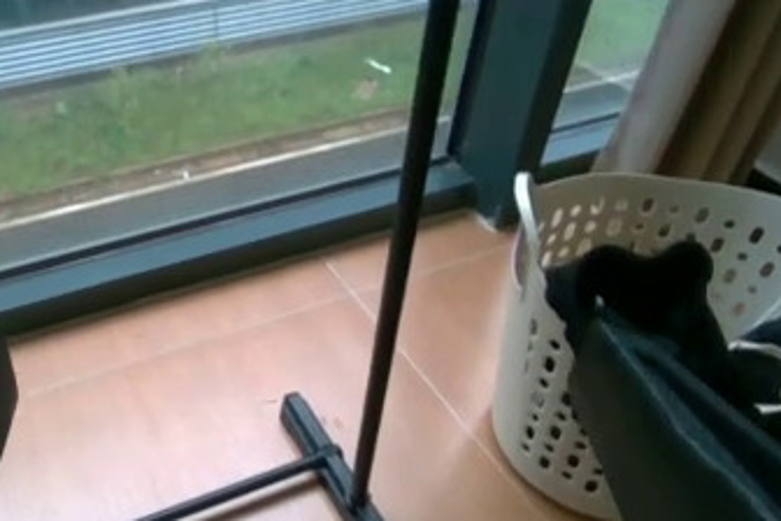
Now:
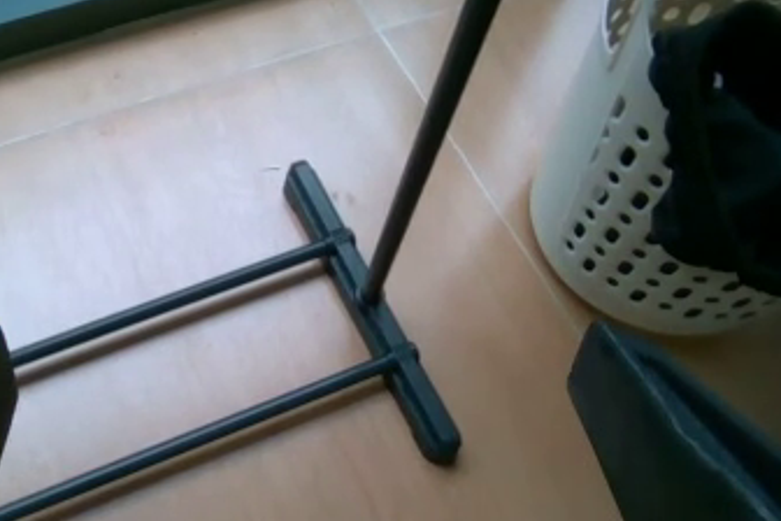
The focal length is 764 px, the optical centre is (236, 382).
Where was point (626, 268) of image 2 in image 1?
[574, 461]
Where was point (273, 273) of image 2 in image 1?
[272, 483]
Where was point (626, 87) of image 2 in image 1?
[534, 310]
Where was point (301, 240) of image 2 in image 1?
[295, 456]
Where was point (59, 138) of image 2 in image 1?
[91, 384]
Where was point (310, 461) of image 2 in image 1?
out of view
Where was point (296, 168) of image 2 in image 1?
[289, 398]
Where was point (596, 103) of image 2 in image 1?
[519, 327]
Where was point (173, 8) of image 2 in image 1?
[186, 285]
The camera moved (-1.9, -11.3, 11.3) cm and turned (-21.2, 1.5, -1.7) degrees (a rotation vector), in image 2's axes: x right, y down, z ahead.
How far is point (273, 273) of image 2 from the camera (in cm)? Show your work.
Match in image 1: (272, 483)
Lens distortion: small
With the camera's turn undone = (272, 483) rotated by (21.2, -1.5, 1.7) degrees = (253, 197)
Disparity in y = 197 - 273 = -76 px
Pixels from centre = 197 - 382 = -185 px
Depth = (focal length * move down - pixels from centre * move ahead) / disparity = (764 * (-11.3) - (-185) * 11.3) / (-76) = (-8633.2 - (-2090.5)) / (-76) = -6542.7 / (-76) = 86.1 cm
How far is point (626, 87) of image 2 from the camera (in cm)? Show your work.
Match in image 1: (534, 310)
Lens distortion: small
With the camera's turn undone = (534, 310) rotated by (21.2, -1.5, 1.7) degrees = (549, 12)
Disparity in x = 549 - 626 = -77 px
Pixels from centre = 549 - 236 = 313 px
Depth = (focal length * move right - pixels from centre * move ahead) / disparity = (764 * (-1.9) - 313 * 11.3) / (-77) = (-1451.6 - 3536.9) / (-77) = -4988.5 / (-77) = 64.8 cm
